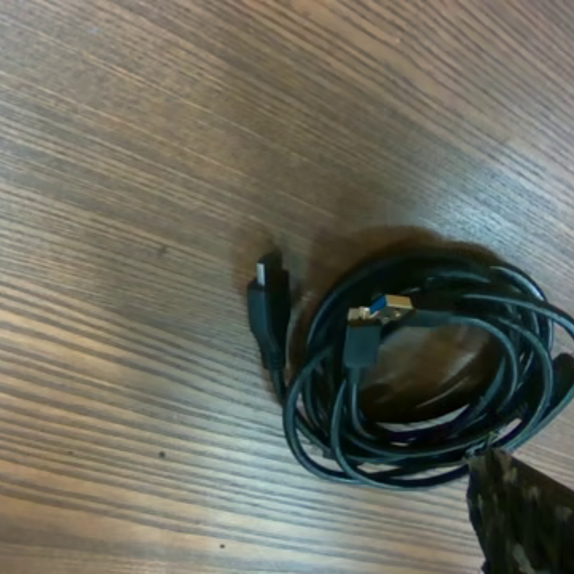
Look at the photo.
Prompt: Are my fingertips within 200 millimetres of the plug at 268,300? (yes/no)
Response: yes

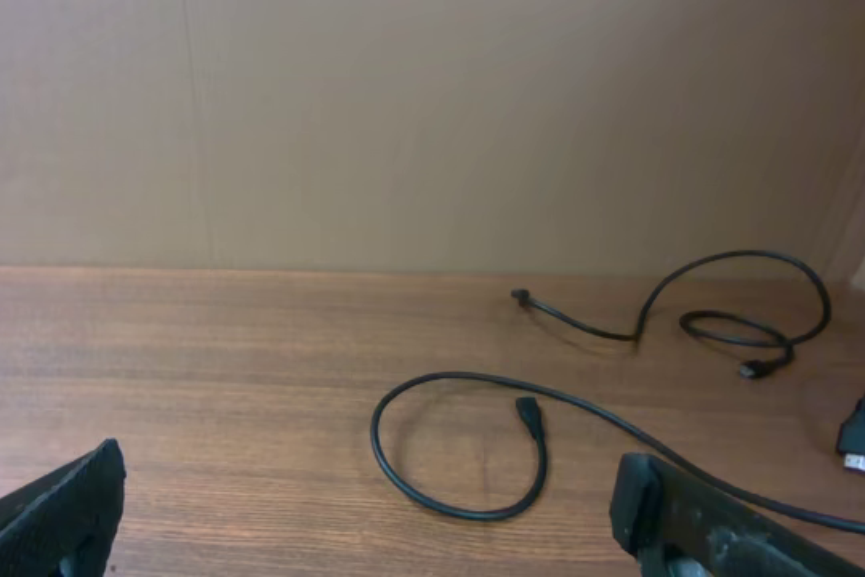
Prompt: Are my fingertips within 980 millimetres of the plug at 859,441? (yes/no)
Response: yes

